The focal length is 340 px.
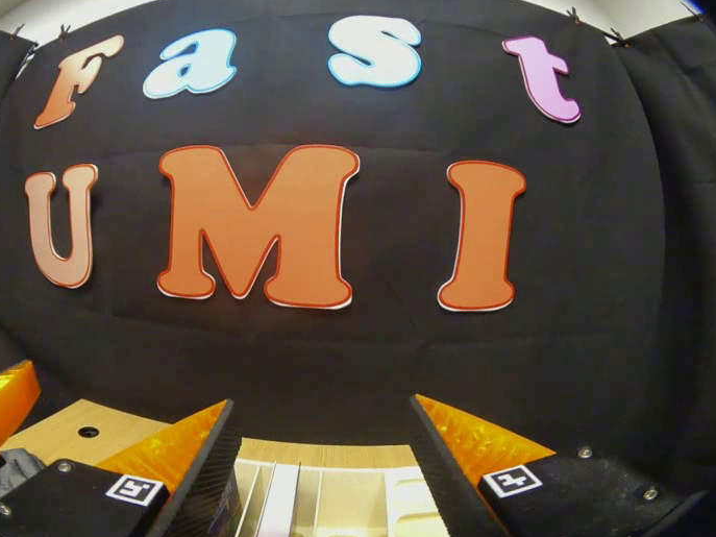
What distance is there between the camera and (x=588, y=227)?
593 millimetres

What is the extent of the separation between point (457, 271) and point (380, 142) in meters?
0.29

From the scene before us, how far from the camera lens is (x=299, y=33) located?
1.642ft

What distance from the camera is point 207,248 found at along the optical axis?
549mm

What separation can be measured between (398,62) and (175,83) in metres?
0.44

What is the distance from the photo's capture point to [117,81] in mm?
484

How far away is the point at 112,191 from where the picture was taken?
518 mm

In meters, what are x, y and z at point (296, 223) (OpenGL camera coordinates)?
(-0.101, 0.084, -0.543)

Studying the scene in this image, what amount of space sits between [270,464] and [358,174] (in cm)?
50.8

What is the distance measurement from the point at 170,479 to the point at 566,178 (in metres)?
0.76

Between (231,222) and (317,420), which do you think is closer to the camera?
(231,222)

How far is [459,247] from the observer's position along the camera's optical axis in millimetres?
572

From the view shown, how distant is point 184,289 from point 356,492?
1.601 feet

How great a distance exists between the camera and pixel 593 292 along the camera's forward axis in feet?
2.02

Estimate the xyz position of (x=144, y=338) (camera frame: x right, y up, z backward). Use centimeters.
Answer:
(-44.2, -17.1, -58.5)

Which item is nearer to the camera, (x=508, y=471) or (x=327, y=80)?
(x=508, y=471)

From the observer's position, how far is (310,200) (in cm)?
53.8

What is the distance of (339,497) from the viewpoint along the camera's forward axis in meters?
0.35

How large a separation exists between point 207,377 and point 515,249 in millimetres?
674

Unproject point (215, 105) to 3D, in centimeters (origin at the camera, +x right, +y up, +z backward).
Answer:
(-25.3, 34.4, -51.0)
